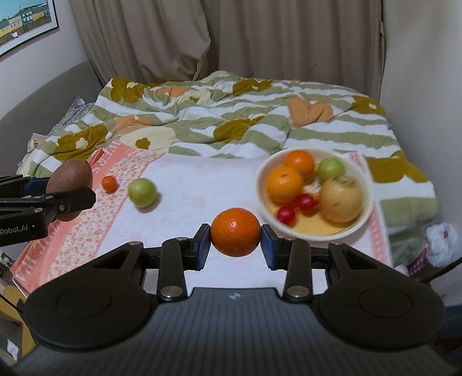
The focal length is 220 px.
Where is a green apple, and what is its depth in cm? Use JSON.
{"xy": [142, 192], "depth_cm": 35.4}
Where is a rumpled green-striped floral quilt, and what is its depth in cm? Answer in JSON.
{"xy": [231, 121], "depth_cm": 89.6}
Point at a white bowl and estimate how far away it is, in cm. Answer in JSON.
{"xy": [362, 218], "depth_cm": 27.1}
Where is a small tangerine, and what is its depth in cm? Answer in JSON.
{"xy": [109, 184], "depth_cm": 40.9}
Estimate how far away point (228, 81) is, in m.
1.207
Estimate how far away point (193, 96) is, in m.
1.101
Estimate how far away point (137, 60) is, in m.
1.285
